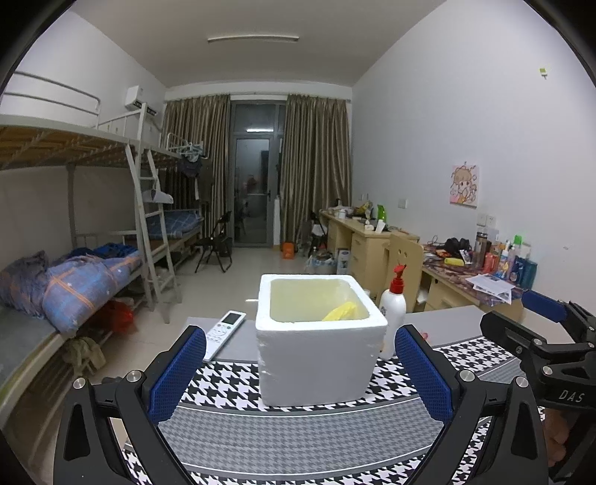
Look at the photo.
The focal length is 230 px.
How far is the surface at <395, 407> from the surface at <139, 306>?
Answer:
2327 mm
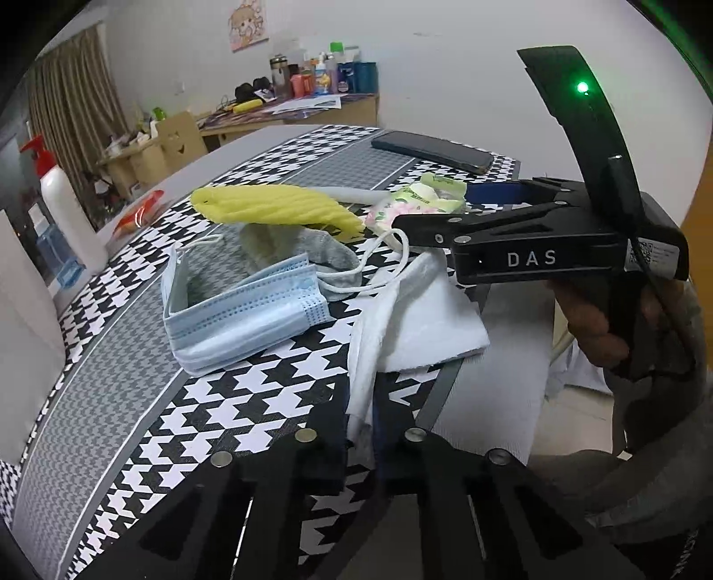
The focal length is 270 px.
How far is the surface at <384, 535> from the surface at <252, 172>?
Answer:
393 mm
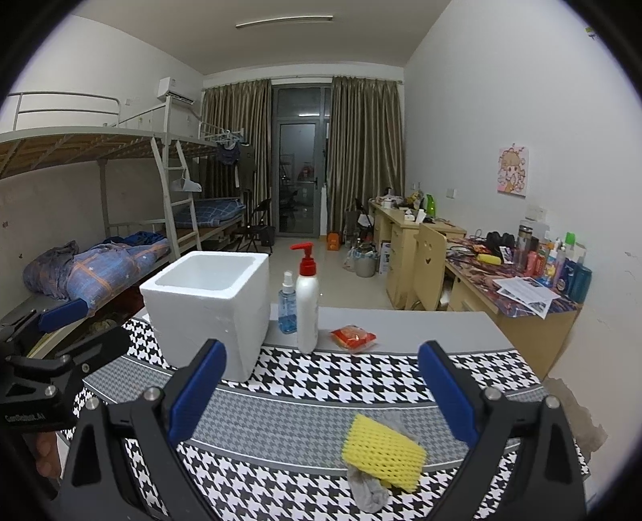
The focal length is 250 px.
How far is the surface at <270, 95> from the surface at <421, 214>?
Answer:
3154 mm
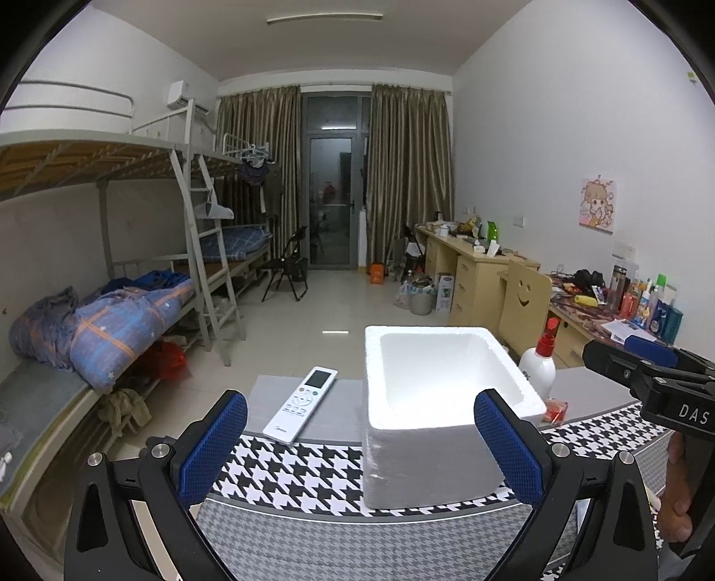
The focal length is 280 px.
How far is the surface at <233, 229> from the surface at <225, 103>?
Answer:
2003 mm
